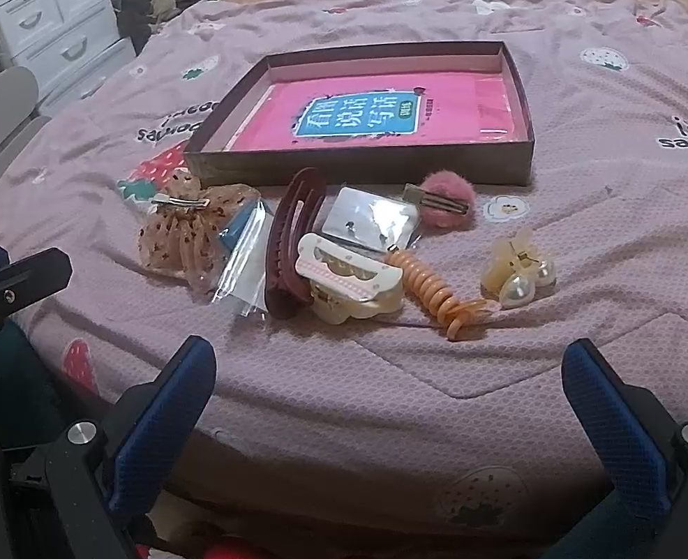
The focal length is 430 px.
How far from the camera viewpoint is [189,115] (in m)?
0.48

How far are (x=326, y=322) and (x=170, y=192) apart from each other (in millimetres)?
170

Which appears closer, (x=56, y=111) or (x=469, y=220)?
(x=469, y=220)

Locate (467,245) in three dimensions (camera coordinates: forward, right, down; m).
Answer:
(0.277, 0.082, -0.022)

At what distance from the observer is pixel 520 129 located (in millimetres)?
327

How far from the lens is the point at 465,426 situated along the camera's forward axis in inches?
8.33

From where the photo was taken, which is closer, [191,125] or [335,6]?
[191,125]

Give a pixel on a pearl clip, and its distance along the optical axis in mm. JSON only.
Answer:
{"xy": [519, 278], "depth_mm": 231}

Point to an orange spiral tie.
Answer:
(439,299)

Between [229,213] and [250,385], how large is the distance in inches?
5.31

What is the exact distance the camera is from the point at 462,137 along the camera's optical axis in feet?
1.18

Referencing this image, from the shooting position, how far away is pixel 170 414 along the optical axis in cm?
9.1

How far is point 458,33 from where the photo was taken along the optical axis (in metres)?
0.50

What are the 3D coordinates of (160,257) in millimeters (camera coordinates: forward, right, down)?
(304, -140, -14)

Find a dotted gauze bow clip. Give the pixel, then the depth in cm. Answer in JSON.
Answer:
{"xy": [181, 229], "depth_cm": 30.0}

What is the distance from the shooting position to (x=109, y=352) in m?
0.28

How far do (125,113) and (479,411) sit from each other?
0.60m

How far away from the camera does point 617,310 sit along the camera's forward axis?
215 millimetres

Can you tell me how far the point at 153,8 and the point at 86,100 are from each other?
151.6 cm

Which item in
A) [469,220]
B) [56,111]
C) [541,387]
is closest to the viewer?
[541,387]

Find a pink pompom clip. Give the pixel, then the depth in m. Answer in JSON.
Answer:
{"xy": [442, 202], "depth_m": 0.282}
